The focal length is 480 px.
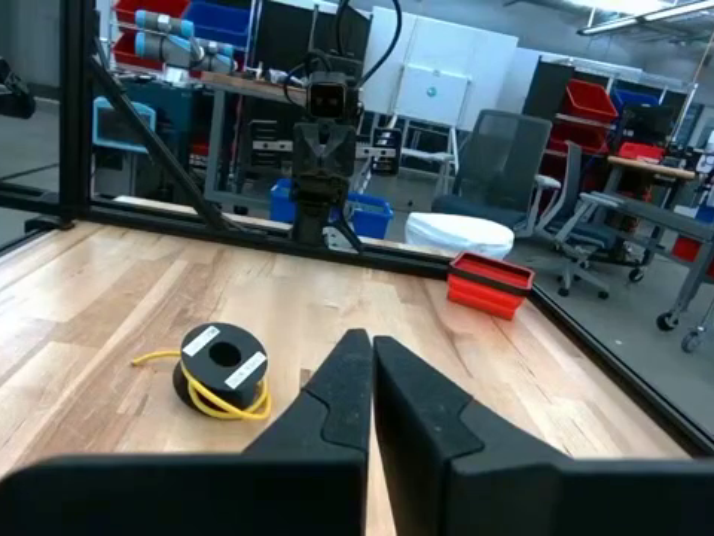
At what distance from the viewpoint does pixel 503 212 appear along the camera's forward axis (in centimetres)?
300.9

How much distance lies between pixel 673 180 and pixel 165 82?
3649 millimetres

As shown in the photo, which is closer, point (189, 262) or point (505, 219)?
point (189, 262)

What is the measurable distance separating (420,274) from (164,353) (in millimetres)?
464

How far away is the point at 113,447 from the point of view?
30.9cm

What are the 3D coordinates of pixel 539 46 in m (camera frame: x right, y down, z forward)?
(1.866, -2.276, 5.080)

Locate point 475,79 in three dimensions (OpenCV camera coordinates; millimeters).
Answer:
(1112, -1786, 4653)

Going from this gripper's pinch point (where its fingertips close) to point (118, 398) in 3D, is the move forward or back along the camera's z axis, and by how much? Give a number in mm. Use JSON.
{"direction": "forward", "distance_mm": 246}

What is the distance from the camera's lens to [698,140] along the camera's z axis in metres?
4.002

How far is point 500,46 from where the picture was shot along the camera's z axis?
4.537 metres

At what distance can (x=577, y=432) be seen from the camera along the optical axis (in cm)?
45.1

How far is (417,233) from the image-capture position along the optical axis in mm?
1920

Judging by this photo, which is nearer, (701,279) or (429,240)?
(429,240)

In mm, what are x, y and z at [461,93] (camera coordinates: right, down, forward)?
(991, -1669, 4675)

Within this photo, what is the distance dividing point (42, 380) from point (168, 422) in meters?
0.108

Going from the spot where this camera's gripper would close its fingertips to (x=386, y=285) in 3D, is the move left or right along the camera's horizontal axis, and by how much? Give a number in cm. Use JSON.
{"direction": "right", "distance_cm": 3.7}

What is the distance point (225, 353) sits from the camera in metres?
0.380

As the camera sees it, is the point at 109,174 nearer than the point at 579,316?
Yes

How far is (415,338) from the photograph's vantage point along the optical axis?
565 millimetres

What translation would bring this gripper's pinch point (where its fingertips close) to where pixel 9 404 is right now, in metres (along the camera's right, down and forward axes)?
(-0.250, 0.077, 0.213)

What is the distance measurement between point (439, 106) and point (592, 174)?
1534mm

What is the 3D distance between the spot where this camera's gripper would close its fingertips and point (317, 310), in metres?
0.474

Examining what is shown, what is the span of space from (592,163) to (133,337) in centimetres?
426.9

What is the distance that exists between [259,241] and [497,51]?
4.525 metres

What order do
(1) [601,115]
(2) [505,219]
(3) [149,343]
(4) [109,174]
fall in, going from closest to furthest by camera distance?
(3) [149,343] < (4) [109,174] < (2) [505,219] < (1) [601,115]

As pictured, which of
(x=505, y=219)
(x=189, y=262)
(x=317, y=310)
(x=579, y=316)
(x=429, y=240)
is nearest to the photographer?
(x=317, y=310)

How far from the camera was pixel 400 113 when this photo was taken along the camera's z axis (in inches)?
187.34
